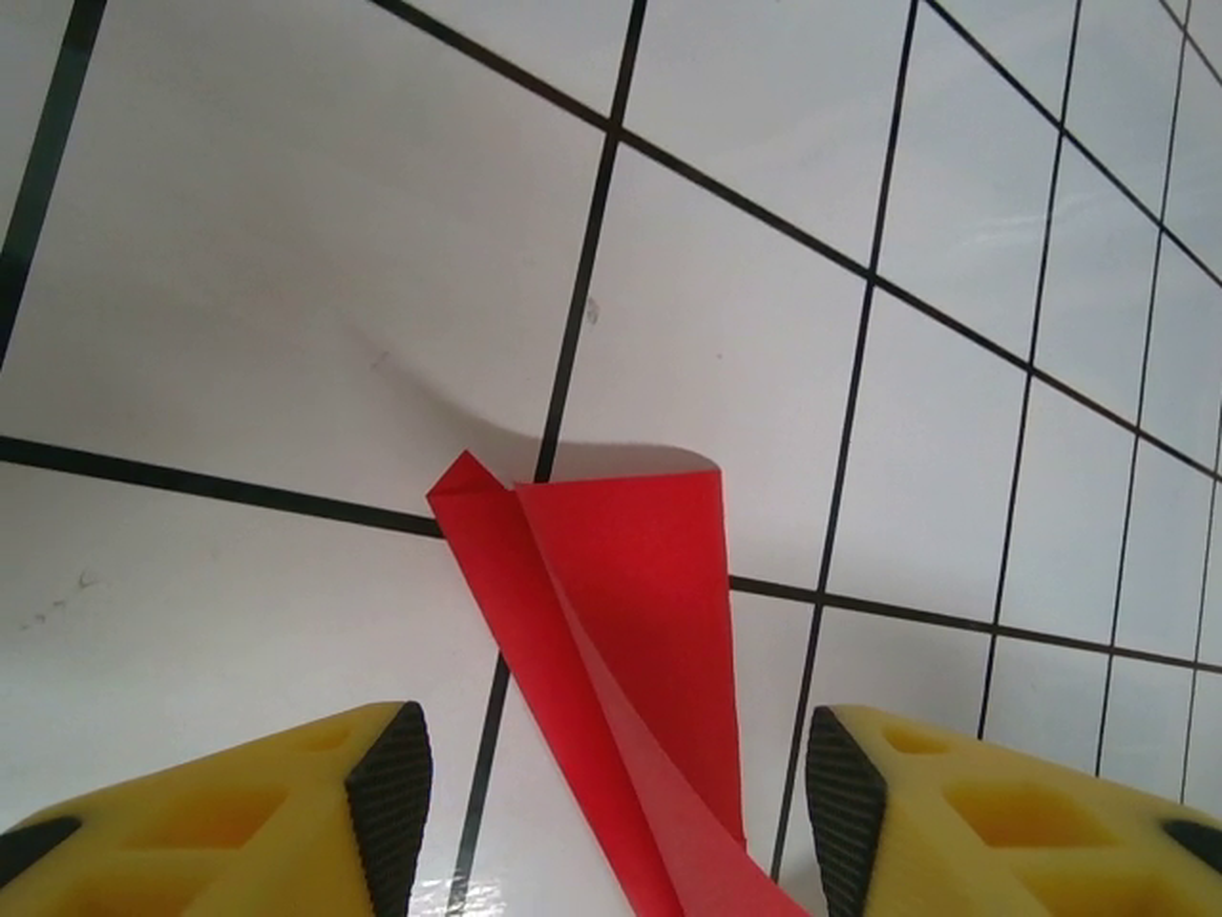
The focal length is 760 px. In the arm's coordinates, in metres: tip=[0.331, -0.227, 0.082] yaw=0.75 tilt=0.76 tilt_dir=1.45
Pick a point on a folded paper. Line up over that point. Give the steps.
Folded paper: pixel (631, 631)
Going straight down, the gripper lands at: (404, 631)
Error right in the image ≈ 0.055 m
Error up in the image ≈ -0.006 m
Image right, in the arm's axes = (cos(yaw), sin(yaw)) = (cos(0.75), sin(0.75)) = (0.732, 0.682)
Image up, in the arm's axes = (-sin(yaw), cos(yaw)) = (-0.682, 0.732)
Move = error right * image right + error up * image up = 0.055 * (0.732, 0.682) + (-0.006) * (-0.682, 0.732) = (0.044, 0.033) m
New position = tip + move = (0.331, -0.227) + (0.044, 0.033) = (0.375, -0.194) m
Distance to move = sqrt(0.044^2 + 0.033^2) = 0.055 m
Already lined up (within 0.02 m)? 0.055 >= 0.02, so no
